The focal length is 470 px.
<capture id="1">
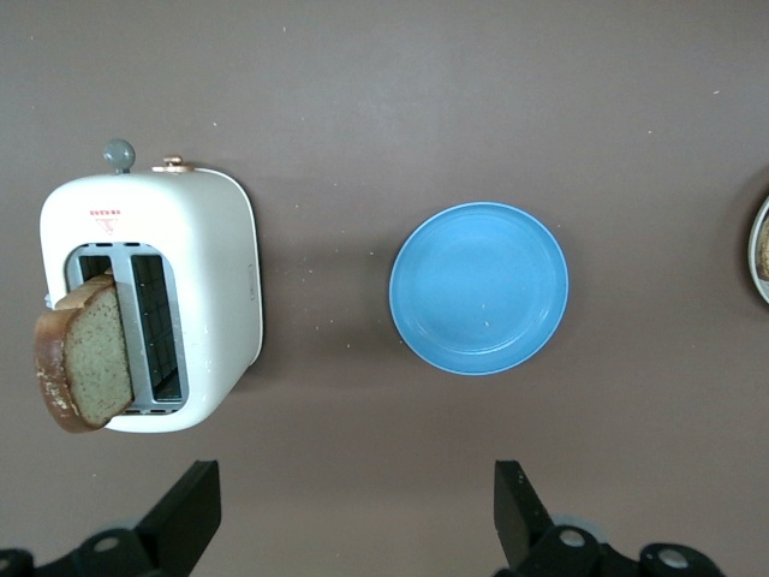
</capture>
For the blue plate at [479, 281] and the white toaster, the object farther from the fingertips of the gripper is the blue plate.
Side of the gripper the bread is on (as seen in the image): left
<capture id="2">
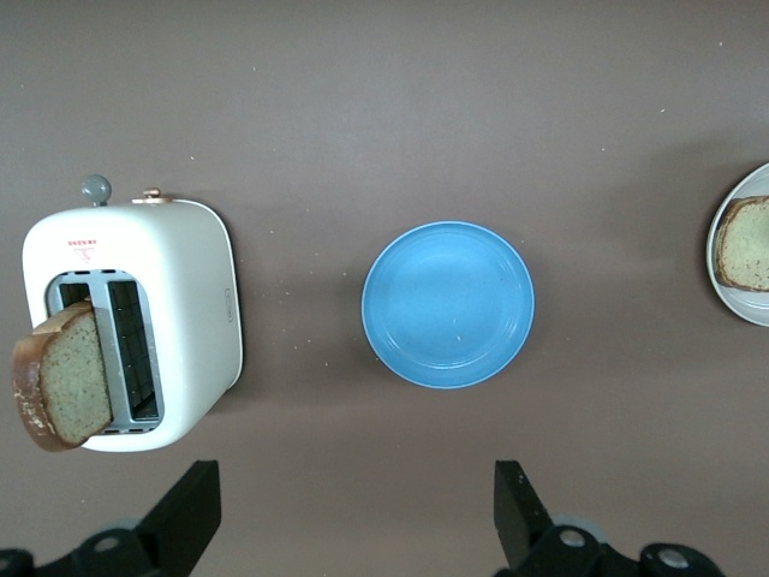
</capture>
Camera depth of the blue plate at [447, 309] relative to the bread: farther.
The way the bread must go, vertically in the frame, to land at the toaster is up.
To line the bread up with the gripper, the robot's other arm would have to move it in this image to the right.
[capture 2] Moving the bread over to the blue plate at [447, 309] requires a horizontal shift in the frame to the right.
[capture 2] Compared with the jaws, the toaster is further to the left in the image.
